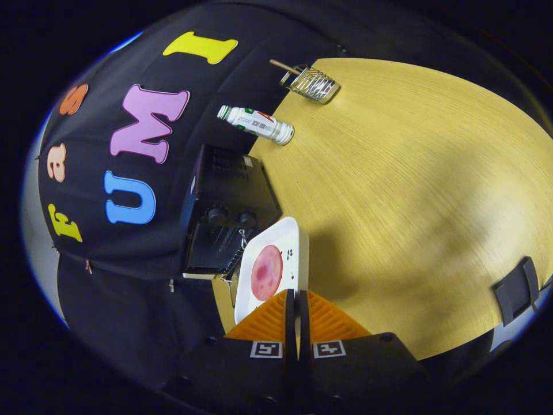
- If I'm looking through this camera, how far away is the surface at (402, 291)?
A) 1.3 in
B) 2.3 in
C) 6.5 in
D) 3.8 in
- C) 6.5 in
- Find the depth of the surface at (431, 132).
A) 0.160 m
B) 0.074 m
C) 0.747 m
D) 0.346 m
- A) 0.160 m
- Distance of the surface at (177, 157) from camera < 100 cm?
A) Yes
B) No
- A) Yes
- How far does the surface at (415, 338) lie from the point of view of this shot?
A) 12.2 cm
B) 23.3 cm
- A) 12.2 cm
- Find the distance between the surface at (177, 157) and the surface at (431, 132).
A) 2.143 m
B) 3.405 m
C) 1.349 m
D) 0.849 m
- D) 0.849 m
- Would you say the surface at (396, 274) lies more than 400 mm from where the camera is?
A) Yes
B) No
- B) No
